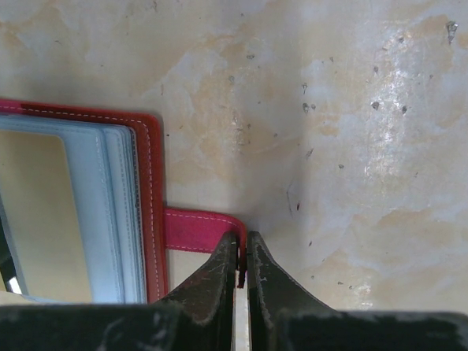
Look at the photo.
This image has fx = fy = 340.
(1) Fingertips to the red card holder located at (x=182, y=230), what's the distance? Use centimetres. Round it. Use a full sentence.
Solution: Distance from the claw tips to the red card holder located at (x=182, y=230) is estimated at 3 cm.
